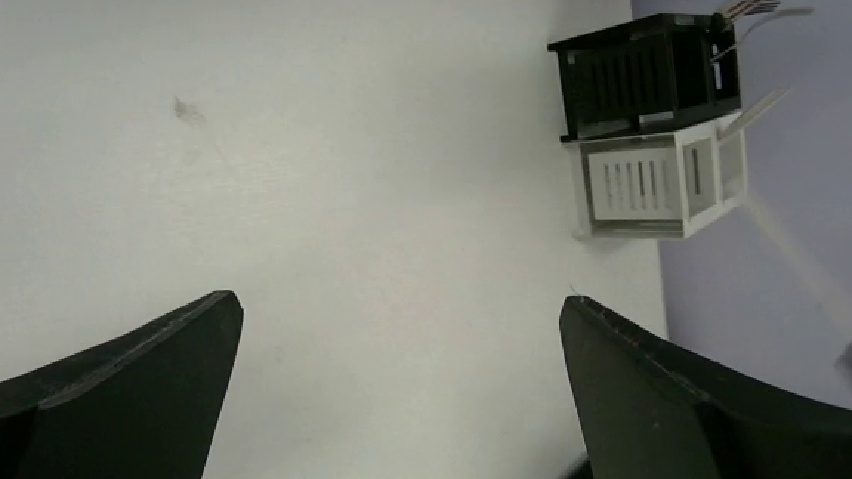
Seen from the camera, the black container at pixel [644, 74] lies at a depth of 0.56m.
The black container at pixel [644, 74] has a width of 0.11m.
